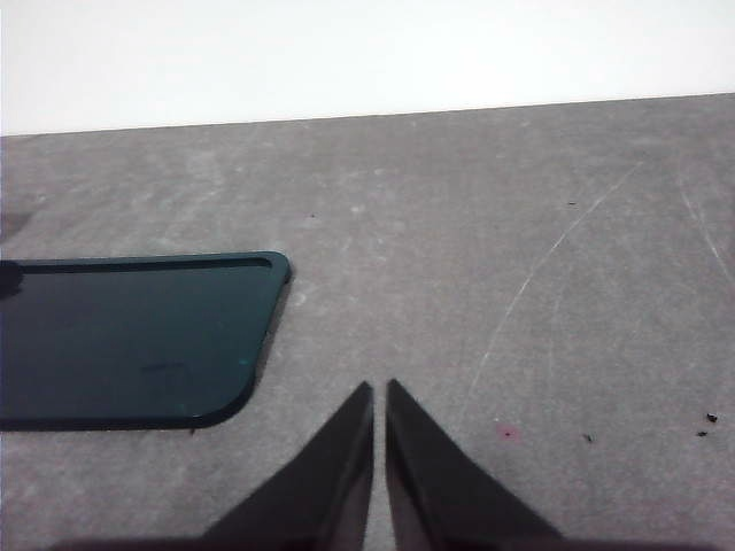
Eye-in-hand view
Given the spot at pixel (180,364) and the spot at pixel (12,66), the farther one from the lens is the spot at pixel (12,66).
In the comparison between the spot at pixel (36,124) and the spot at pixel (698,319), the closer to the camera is the spot at pixel (698,319).
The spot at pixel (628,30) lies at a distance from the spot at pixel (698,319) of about 442mm.
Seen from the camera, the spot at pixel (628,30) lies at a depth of 605mm.
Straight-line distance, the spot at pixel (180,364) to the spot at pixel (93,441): 59mm.
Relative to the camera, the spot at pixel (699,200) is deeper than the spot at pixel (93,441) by 165mm.
